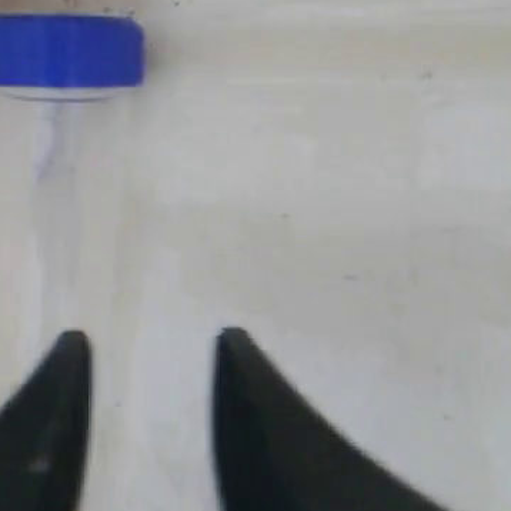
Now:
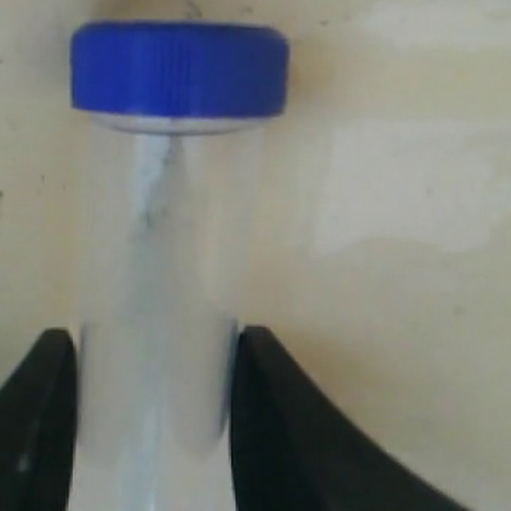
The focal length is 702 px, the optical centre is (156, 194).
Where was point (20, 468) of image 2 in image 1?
on the gripper
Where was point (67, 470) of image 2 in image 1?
on the gripper
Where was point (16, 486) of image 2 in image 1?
on the gripper
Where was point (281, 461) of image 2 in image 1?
on the gripper
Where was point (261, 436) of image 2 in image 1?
on the gripper
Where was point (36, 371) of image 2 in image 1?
on the gripper
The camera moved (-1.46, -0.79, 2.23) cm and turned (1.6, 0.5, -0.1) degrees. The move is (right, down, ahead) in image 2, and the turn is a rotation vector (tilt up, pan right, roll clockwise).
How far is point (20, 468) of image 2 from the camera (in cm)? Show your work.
Same point in image 1: it moves with the camera, so can't triangulate
Estimated depth ~ 7.7 cm
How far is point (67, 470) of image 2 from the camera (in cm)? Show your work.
Same point in image 1: it moves with the camera, so can't triangulate
Estimated depth ~ 10.5 cm
